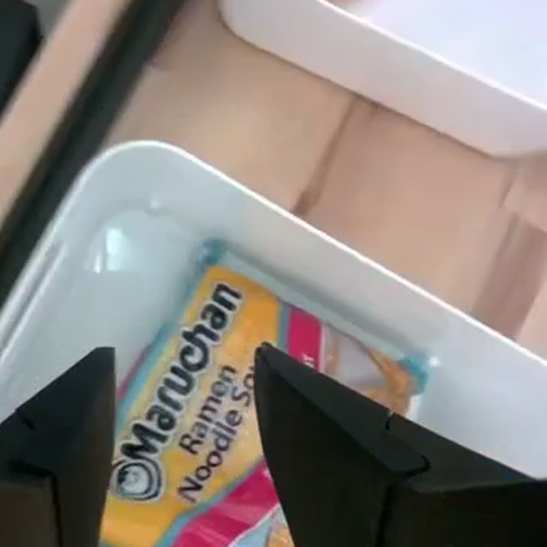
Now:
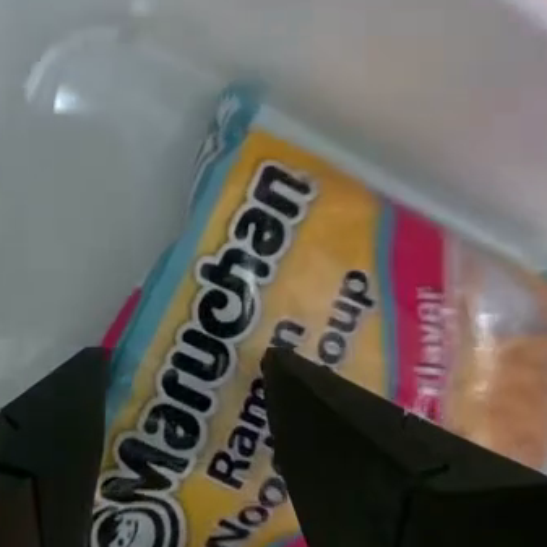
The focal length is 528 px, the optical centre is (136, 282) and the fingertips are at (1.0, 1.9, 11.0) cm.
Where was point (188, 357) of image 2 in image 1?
[172, 380]
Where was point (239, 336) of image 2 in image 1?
[200, 371]
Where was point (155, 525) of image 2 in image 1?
[148, 475]
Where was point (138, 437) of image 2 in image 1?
[142, 423]
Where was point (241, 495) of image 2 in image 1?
[196, 460]
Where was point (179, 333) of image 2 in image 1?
[168, 367]
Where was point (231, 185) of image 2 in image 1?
[199, 292]
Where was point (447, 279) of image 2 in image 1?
[322, 350]
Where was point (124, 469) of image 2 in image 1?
[133, 439]
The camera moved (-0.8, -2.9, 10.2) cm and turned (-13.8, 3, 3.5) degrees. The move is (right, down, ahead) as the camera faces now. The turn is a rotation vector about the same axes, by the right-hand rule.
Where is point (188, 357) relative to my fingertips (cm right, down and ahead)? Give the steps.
Match in image 1: (172, 380)
Lens distortion: small
Corrected for the turn = (172, 380) rotated by (13.8, -3, -3.5) degrees = (146, 250)
Disparity in y = 250 - 357 = -107 px
Pixels from centre = 250 - 282 = -32 px
Depth = (focal length * move down - pixels from centre * move ahead) / disparity = (528 * (-2.9) - (-32) * 10.2) / (-107) = (-1531.2 - (-326.4)) / (-107) = -1204.8 / (-107) = 11.3 cm
Right of the camera = (x - centre x) * depth / focal length = (188 - 136) * 11.3 / 528 = 1.1 cm
Down from the camera = (y - centre y) * depth / focal length = (357 - 282) * 11.3 / 528 = 1.6 cm
Offset = (right, down, depth) - fingertips = (1.1, 1.6, 11.3) - (1.0, 1.9, 11.0) = (0.1, -0.3, 0.3) cm
Between the fingers? yes
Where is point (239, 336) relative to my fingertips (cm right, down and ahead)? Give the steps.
Match in image 1: (200, 371)
Lens distortion: small
Corrected for the turn = (200, 371) rotated by (13.8, -3, -3.5) degrees = (173, 240)
Disparity in y = 240 - 336 = -96 px
Pixels from centre = 240 - 282 = -42 px
Depth = (focal length * move down - pixels from centre * move ahead) / disparity = (528 * (-2.9) - (-42) * 10.2) / (-96) = (-1531.2 - (-428.4)) / (-96) = -1102.8 / (-96) = 11.5 cm
Right of the camera = (x - centre x) * depth / focal length = (239 - 136) * 11.5 / 528 = 2.2 cm
Down from the camera = (y - centre y) * depth / focal length = (336 - 282) * 11.5 / 528 = 1.2 cm
Offset = (right, down, depth) - fingertips = (2.2, 1.2, 11.5) - (1.0, 1.9, 11.0) = (1.2, -0.7, 0.5) cm
Between the fingers? maybe
